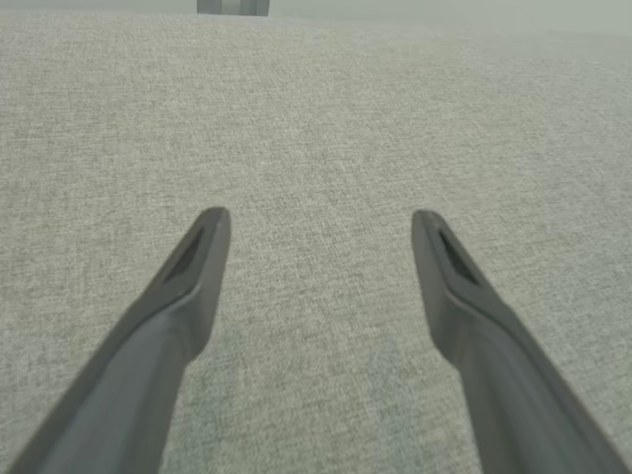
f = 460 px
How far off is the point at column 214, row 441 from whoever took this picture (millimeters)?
Around 116 mm.
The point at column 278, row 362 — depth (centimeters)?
Around 13.1 cm.
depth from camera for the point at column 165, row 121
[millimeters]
Around 192 mm.
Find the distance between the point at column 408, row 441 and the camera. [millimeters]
Around 126 mm.
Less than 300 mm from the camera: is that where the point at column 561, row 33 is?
No.
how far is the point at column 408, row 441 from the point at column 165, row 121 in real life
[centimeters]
Around 15.4 cm.
